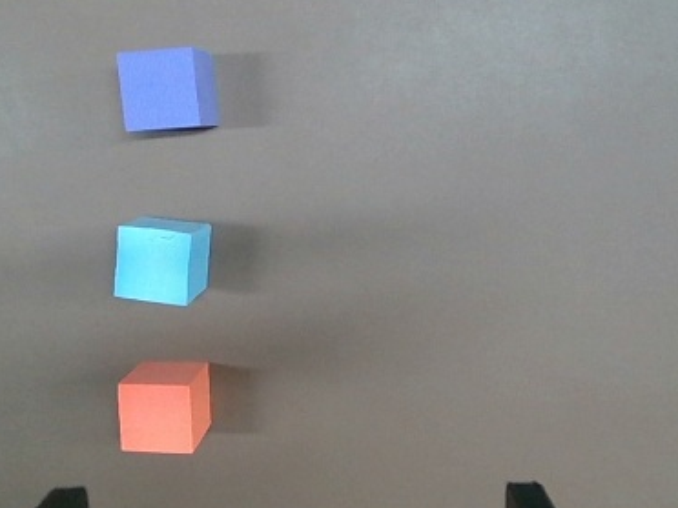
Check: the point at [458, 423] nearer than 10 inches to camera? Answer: No.
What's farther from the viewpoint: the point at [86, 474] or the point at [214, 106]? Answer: The point at [86, 474].
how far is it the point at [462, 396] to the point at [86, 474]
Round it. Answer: 14 inches.
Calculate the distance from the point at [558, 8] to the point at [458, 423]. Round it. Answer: 14 inches.
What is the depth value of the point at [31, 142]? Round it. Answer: 24 inches.
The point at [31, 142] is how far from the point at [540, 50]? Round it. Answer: 17 inches.
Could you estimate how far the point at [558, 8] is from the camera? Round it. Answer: 22 inches.
